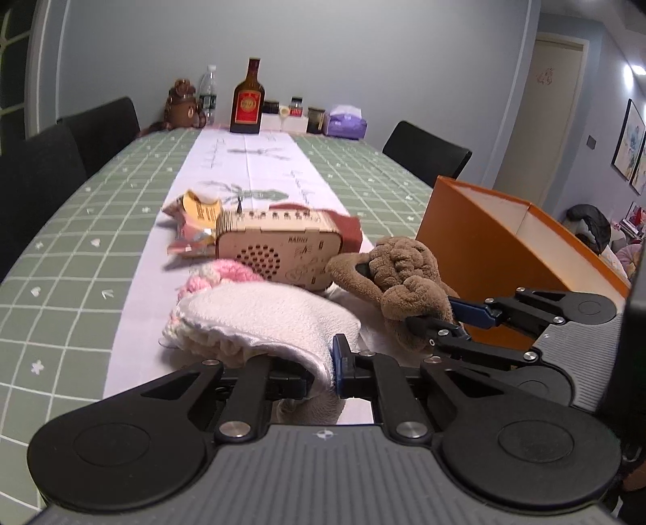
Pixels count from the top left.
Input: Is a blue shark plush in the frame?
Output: No
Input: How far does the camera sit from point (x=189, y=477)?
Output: About 4.2 centimeters
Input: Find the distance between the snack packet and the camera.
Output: About 29.8 centimeters
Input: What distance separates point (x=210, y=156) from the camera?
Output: About 61.8 centimeters
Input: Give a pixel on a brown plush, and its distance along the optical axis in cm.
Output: (x=400, y=275), 24.6 centimeters
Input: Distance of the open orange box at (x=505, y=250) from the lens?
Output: About 25.0 centimeters
